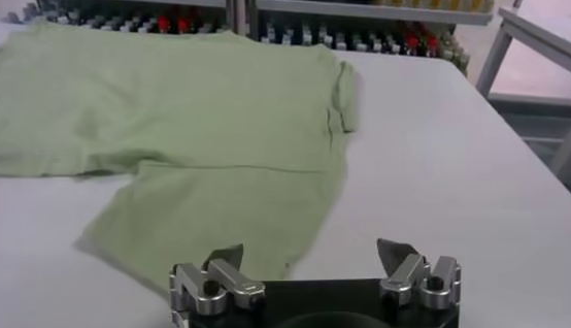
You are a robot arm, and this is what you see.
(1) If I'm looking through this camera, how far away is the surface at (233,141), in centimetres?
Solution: 39.1cm
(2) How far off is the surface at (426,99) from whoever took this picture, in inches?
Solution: 20.4in
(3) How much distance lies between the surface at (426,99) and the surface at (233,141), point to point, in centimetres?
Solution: 31.1cm
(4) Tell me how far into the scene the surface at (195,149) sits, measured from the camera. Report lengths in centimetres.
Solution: 37.7cm
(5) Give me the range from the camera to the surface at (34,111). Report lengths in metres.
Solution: 0.430m
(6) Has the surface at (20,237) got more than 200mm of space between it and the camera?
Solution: Yep
